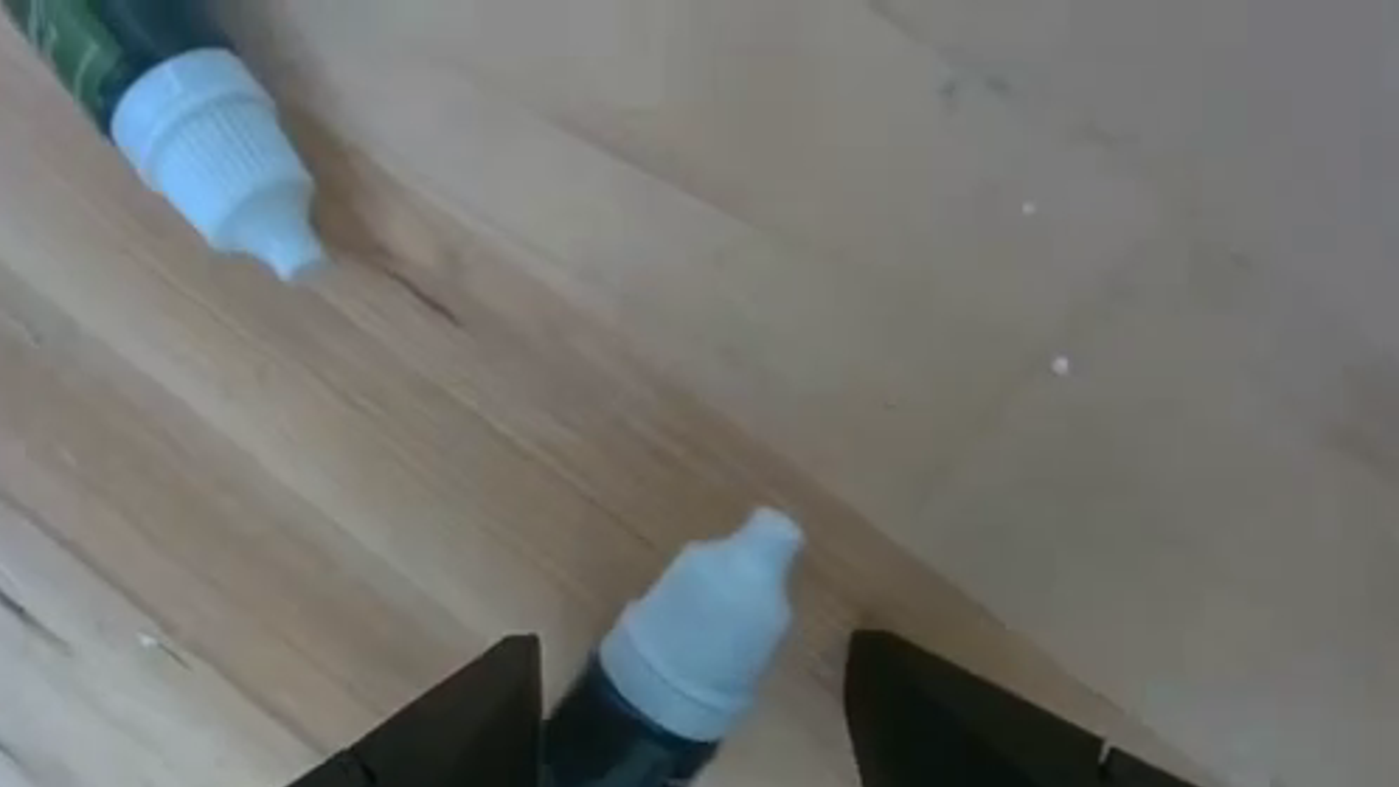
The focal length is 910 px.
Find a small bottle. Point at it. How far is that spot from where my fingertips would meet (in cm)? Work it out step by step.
Where the fingertips would meet: pixel (708, 673), depth: about 11.0 cm
Small bottle: pixel (639, 720), depth: about 10.8 cm
Ahead = object depth - fingertip depth = 10.8 - 11.0 = -0.2 cm
Right of the fingertips: about -0.8 cm
Down from the fingertips: about 0.6 cm
Total distance = sqrt(ahead^2 + right^2 + down^2) = sqrt((-0.2)^2 + (-0.8)^2 + 0.6^2) = 1.0 cm
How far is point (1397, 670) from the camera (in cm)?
9.7
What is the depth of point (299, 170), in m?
0.11
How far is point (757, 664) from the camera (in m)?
0.11
